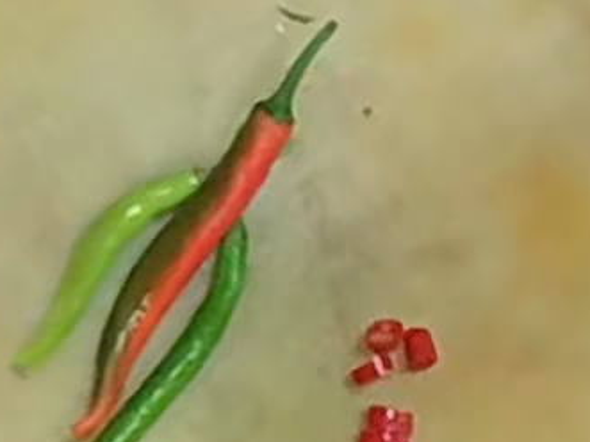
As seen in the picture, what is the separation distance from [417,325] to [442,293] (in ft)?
0.054

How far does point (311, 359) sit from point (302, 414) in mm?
21

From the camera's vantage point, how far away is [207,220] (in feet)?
1.454

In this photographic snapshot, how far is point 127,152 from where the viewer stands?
465 mm

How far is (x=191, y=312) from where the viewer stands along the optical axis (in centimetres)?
44.0

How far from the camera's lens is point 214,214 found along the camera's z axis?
0.444 m

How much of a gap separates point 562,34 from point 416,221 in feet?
0.312

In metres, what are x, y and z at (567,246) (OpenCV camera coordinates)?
(0.102, 0.010, 0.448)

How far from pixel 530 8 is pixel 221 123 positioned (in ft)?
0.431

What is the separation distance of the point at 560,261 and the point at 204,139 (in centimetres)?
14.5

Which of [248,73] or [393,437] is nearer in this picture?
[393,437]

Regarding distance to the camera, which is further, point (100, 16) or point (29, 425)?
point (100, 16)

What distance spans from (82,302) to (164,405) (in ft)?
0.162

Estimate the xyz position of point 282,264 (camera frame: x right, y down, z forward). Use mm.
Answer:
(-5, 17, 452)

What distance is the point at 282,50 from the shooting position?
47.7 centimetres

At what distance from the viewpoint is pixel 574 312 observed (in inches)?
17.33

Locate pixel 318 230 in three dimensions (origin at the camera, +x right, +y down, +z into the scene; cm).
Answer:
(0.9, 0.4, 45.8)

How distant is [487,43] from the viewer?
1.549 feet

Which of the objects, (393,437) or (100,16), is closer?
(393,437)

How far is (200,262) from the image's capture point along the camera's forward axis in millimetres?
443

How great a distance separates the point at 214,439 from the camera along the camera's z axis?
0.427 metres
